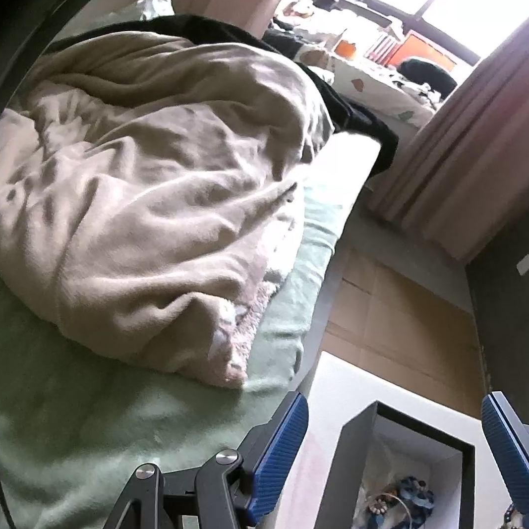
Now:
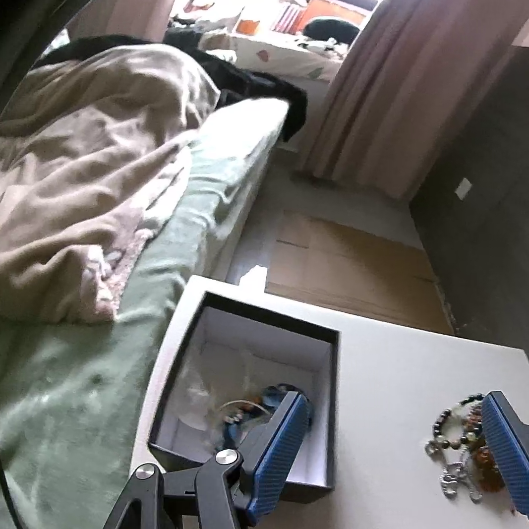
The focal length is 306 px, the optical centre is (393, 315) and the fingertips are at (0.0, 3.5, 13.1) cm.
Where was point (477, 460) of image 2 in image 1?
out of view
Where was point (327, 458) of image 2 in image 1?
out of view
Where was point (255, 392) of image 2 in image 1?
[393, 485]
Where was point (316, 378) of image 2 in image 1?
[433, 472]
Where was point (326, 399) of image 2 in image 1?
[457, 497]
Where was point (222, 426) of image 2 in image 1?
[368, 516]
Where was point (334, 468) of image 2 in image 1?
out of view
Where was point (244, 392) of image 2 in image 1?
[386, 485]
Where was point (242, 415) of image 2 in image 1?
[386, 506]
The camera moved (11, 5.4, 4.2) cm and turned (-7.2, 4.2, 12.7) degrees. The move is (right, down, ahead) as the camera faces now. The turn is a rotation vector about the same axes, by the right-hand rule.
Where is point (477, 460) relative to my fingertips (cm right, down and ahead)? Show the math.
Same point in image 1: out of view, so can't triangulate
Depth ≈ 24.4 cm
Right of the camera ≈ 7.5 cm
Down from the camera ≈ 12.9 cm
From the fingertips = (right, down, depth) - fingertips = (7.5, 12.9, 24.4) - (0.0, 3.5, 13.1) = (7.5, 9.4, 11.3) cm
Would closing now pinch that exact spot? no
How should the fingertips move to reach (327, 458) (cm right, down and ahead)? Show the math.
Same point in image 1: out of view, so can't triangulate
Depth ≈ 15.5 cm
Right of the camera ≈ -3.6 cm
Down from the camera ≈ 8.0 cm
From the fingertips = (right, down, depth) - fingertips = (-3.6, 8.0, 15.5) - (0.0, 3.5, 13.1) = (-3.6, 4.5, 2.4) cm
Would closing now pinch that exact spot? no
